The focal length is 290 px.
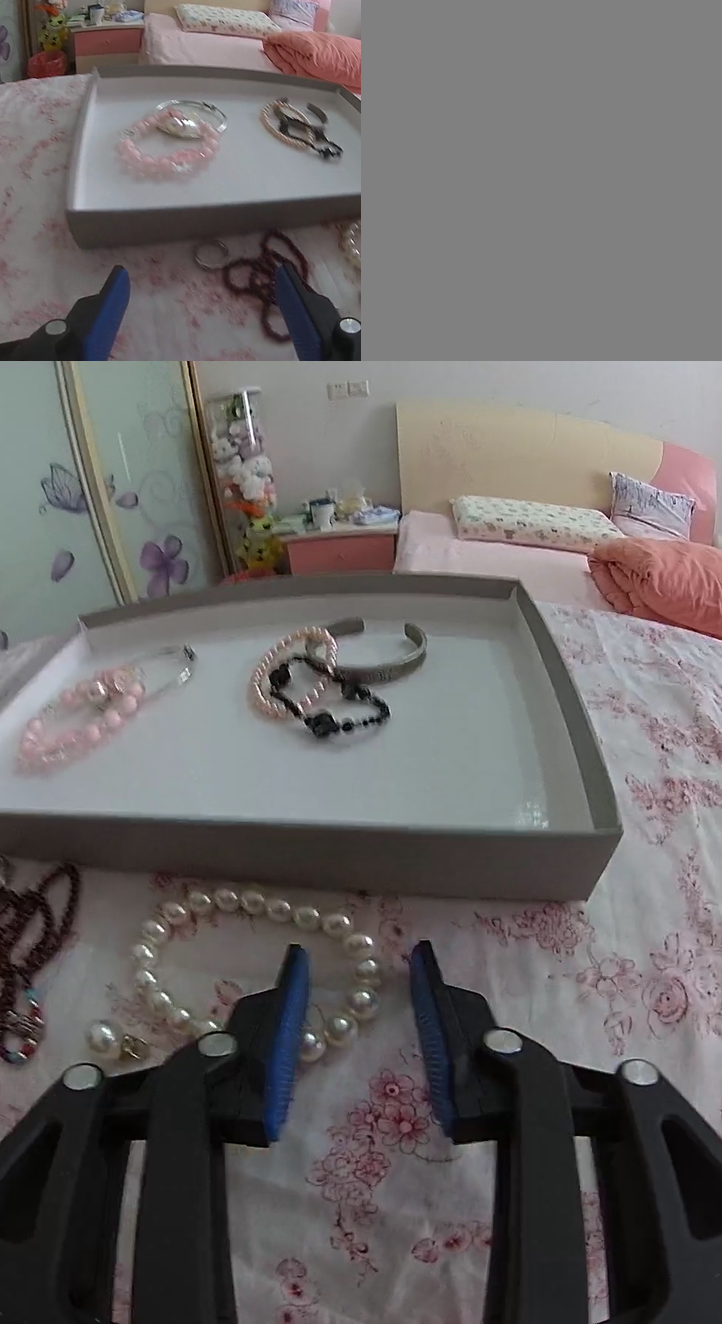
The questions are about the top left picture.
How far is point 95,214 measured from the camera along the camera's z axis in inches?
5.79

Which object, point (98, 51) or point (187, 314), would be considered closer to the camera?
point (187, 314)

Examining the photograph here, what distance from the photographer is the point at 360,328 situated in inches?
2.47

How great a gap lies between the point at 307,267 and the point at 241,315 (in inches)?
2.33

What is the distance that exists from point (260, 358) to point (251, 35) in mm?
1844

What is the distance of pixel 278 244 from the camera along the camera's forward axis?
7.19 inches

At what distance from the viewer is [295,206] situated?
6.75 inches

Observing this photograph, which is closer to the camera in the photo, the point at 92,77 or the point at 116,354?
the point at 116,354

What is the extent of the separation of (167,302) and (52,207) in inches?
4.11

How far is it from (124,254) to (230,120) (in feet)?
0.593

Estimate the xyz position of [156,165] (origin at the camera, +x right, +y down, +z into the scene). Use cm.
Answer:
(-1.8, -1.2, 21.7)

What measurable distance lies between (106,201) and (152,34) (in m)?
1.580

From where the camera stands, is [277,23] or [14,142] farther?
[277,23]

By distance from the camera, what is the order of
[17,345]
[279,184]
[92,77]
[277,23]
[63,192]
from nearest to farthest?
1. [17,345]
2. [63,192]
3. [279,184]
4. [92,77]
5. [277,23]

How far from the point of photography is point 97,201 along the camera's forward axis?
19.5cm

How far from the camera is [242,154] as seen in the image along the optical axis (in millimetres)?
249

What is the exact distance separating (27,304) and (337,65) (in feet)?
4.227

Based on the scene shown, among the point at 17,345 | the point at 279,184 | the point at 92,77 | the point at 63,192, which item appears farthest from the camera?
the point at 92,77

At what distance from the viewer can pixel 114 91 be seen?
0.992ft

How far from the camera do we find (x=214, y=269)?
0.167 m

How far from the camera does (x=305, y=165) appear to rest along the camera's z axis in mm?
249

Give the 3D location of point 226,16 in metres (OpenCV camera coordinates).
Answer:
(0.278, -1.076, 1.643)

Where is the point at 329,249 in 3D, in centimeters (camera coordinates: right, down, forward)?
(10.6, 4.8, 18.2)
